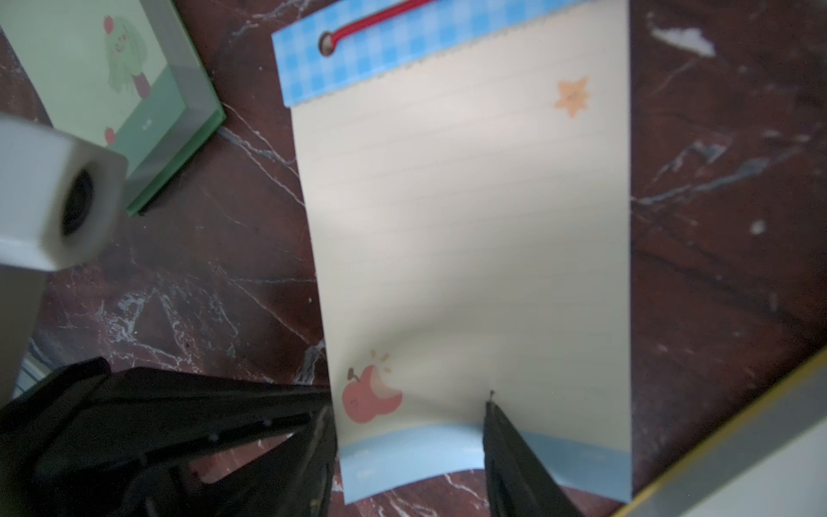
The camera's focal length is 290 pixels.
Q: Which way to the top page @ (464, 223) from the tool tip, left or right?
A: Right
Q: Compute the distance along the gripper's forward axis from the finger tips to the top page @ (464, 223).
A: 2.2 cm
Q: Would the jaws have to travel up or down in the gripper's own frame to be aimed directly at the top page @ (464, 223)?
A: Up
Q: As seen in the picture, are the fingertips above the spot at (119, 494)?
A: Yes
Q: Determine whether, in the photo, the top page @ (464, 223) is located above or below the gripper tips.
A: Above
